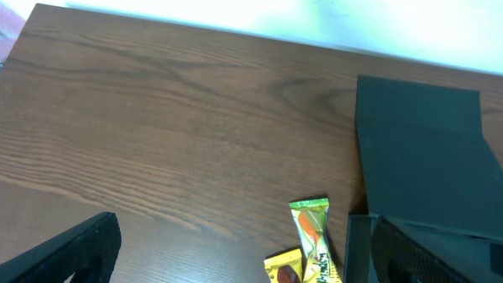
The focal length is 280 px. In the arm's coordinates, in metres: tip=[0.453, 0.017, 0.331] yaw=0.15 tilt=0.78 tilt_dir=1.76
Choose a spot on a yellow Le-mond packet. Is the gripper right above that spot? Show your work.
Yellow Le-mond packet: at (283, 264)
Where the gripper would land: (249, 224)
Offset right in the picture ≈ 0.048 m
Offset up in the picture ≈ -0.054 m
Picture right, in the arm's axes = (cos(yaw), sin(yaw)) = (cos(0.15), sin(0.15)) = (0.989, 0.149)
Picture up, in the arm's axes = (-sin(yaw), cos(yaw)) = (-0.149, 0.989)
Move = offset right × picture right + offset up × picture up = 0.048 × (0.989, 0.149) + (-0.054) × (-0.149, 0.989) = (0.056, -0.046) m
Target = tip + move = (0.453, 0.017) + (0.056, -0.046) = (0.509, -0.029) m
Distance to move = √(0.056² + (-0.046)²) = 0.072 m
Lined up (within 0.02 m)? 0.072 ≥ 0.02, so no
